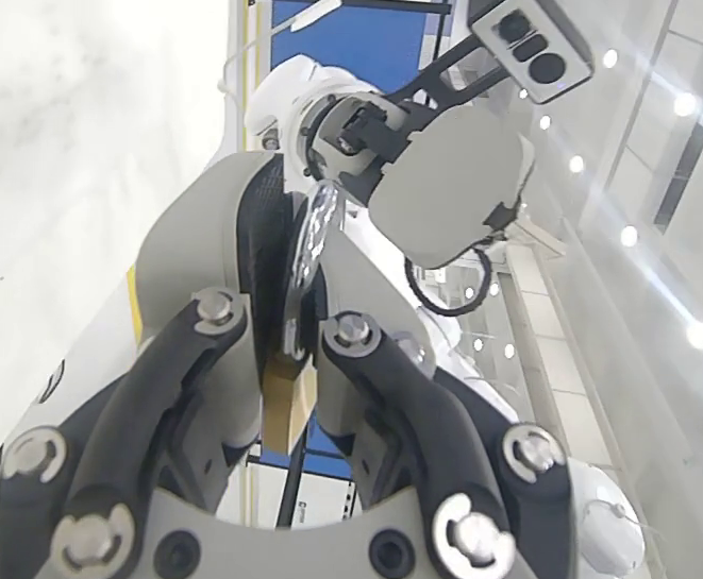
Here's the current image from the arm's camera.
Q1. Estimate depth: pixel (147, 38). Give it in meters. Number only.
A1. 0.382

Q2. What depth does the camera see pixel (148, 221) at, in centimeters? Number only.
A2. 49.1

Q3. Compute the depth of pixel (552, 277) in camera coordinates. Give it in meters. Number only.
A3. 8.821

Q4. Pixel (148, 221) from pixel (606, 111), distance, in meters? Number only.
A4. 8.852

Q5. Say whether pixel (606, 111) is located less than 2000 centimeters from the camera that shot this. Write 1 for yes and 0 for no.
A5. 1

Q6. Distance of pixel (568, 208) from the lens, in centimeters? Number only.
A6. 860.4

